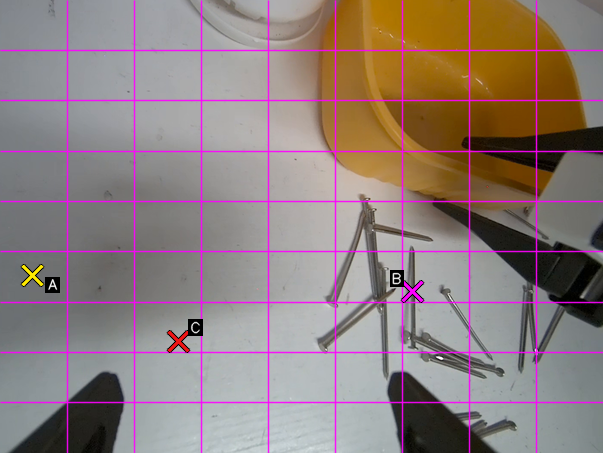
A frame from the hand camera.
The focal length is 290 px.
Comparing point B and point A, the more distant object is point B.
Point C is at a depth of 0.154 metres.
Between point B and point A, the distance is 0.251 metres.
